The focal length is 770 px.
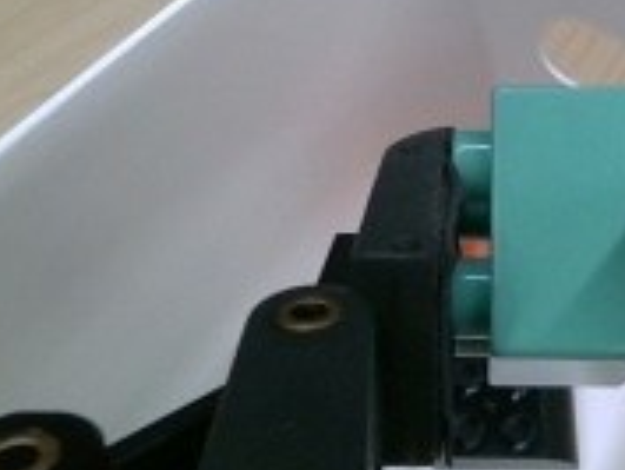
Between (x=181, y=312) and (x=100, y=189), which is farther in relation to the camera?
(x=181, y=312)

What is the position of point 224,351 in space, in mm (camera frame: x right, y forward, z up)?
(-27, 267, -37)

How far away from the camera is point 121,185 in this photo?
175 mm

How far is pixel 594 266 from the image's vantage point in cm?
8.8

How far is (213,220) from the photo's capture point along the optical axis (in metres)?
0.215

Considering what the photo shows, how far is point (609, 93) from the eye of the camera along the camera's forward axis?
0.101 m

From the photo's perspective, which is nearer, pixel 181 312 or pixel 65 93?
pixel 65 93

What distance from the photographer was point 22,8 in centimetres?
35.0

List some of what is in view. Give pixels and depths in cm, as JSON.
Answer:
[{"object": "teal brick", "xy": [573, 231], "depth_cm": 9.0}]

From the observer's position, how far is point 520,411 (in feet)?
0.786

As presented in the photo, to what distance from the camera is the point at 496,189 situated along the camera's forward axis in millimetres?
94

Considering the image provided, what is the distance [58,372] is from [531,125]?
138 millimetres

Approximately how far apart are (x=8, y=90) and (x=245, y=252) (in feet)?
0.488

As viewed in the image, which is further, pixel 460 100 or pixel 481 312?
pixel 460 100

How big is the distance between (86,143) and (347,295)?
3.84 inches

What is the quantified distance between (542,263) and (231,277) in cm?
16.2

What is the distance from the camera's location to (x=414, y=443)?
0.266 feet

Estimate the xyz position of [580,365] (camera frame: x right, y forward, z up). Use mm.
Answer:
(31, 86, -15)
